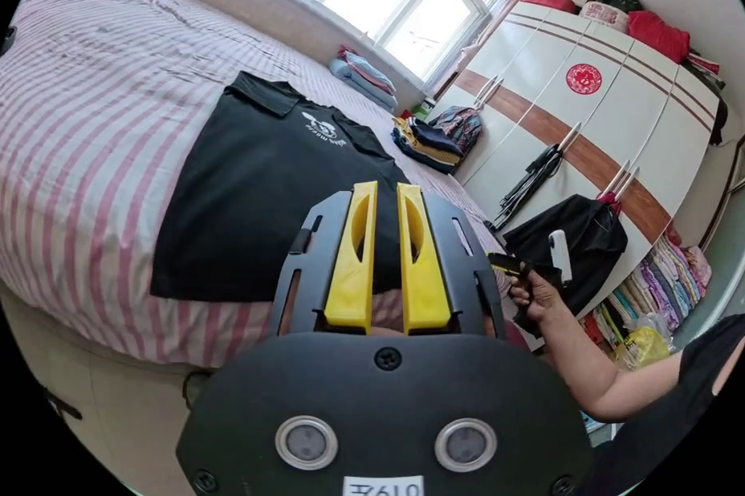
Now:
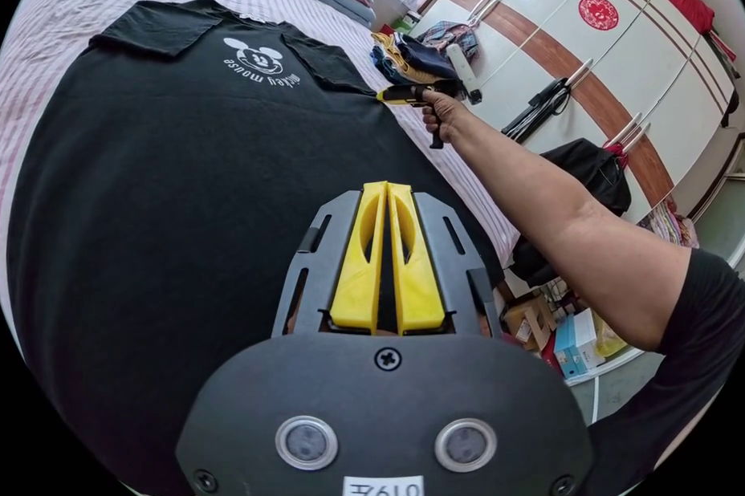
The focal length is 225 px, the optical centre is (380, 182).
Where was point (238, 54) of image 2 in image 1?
[312, 123]
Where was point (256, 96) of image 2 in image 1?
[325, 147]
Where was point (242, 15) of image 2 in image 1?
[307, 98]
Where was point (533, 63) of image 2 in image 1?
[529, 136]
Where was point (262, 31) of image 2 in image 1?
[321, 111]
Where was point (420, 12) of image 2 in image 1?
[435, 98]
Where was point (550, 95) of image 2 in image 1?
[544, 161]
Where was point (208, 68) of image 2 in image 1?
[297, 127]
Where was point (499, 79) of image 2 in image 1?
[500, 153]
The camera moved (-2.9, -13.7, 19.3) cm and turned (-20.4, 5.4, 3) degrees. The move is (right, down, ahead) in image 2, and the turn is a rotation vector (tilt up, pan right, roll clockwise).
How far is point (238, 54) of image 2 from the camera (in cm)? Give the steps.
Same point in image 1: (312, 123)
Lens distortion: too large to triangulate
Depth ≈ 26.2 cm
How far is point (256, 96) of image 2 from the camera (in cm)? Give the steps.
Same point in image 1: (325, 147)
Lens distortion: too large to triangulate
Depth ≈ 23.4 cm
